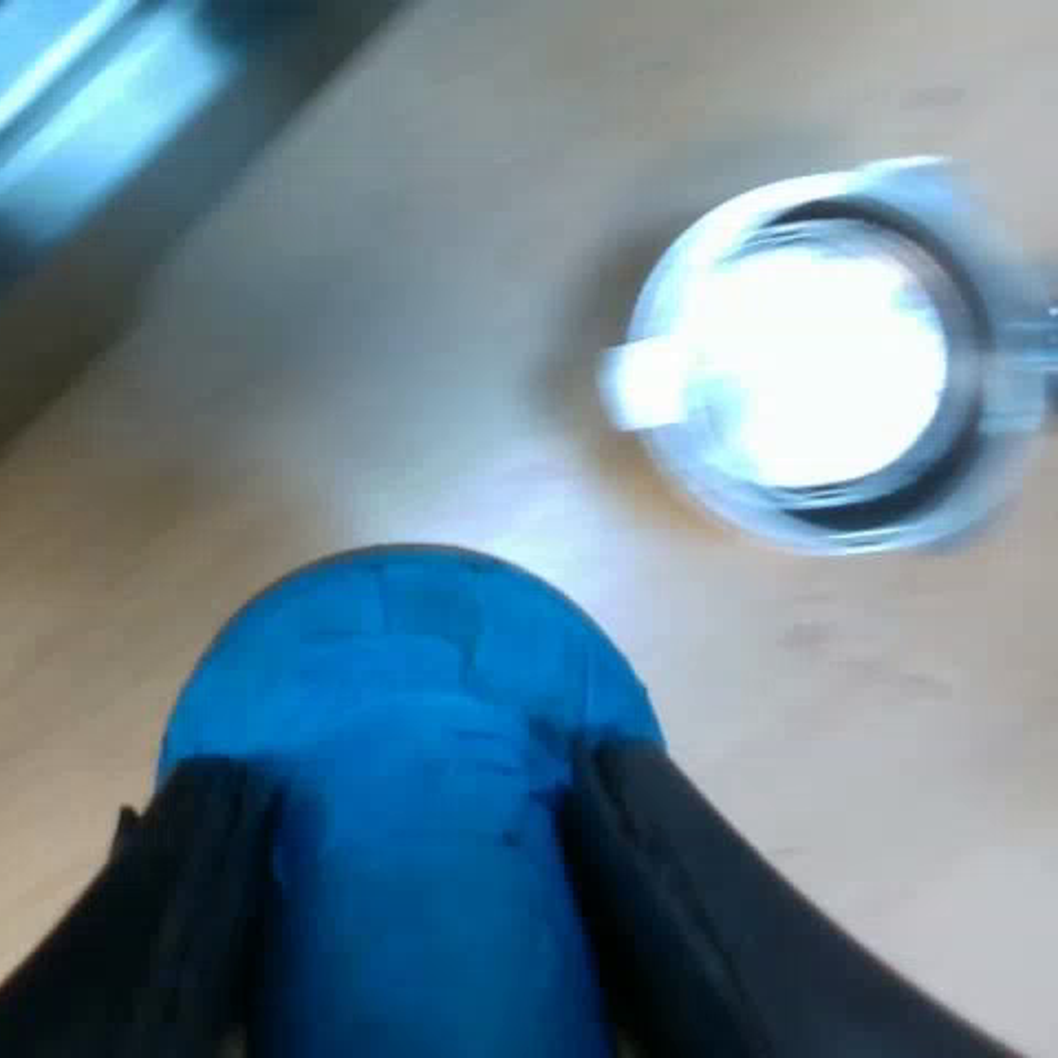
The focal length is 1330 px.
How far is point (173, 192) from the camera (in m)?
0.206
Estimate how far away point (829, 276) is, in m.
0.227
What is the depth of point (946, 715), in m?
0.259
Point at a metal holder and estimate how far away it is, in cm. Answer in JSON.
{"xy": [805, 353], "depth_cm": 23.2}
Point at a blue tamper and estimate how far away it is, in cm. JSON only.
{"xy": [408, 662], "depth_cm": 12.0}
